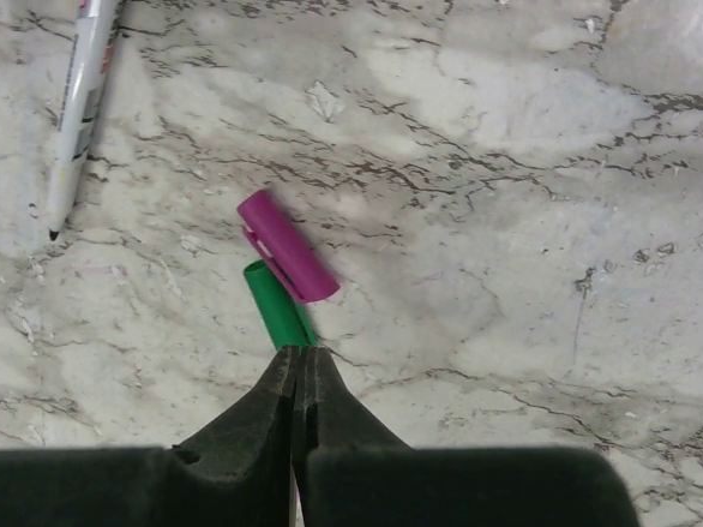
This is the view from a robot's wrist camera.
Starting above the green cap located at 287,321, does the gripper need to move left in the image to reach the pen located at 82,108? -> yes
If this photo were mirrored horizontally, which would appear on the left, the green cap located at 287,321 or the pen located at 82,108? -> the green cap
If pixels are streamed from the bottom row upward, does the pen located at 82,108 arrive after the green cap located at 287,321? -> yes
